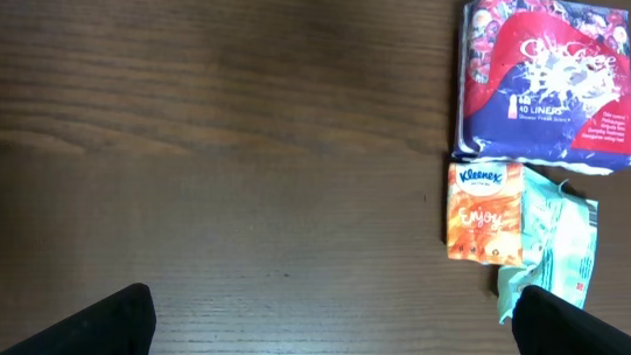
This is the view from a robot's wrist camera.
<question>What depth does the camera see the orange Kleenex pack at pixel (483, 209) at? I need it in inches.</question>
<answer>The estimated depth of the orange Kleenex pack at pixel (483, 209) from the camera is 10.8 in.</answer>
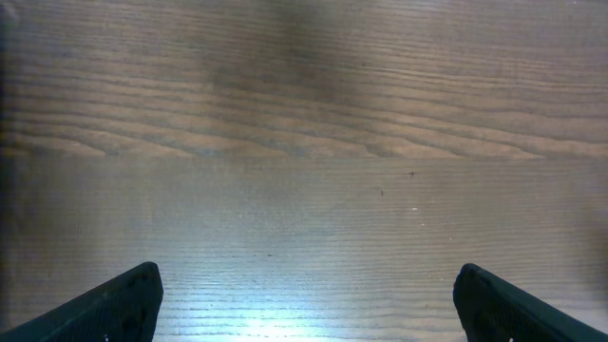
<question>What depth does the camera see the bare wooden table at pixel (304, 142) at? I need it in inches.</question>
<answer>The estimated depth of the bare wooden table at pixel (304, 142) from the camera is 11.9 in.</answer>
